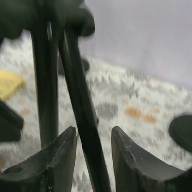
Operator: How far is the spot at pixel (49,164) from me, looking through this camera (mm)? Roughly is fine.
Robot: 80
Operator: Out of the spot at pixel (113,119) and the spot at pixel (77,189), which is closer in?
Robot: spot at pixel (77,189)
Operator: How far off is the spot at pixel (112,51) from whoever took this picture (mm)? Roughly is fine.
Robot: 656
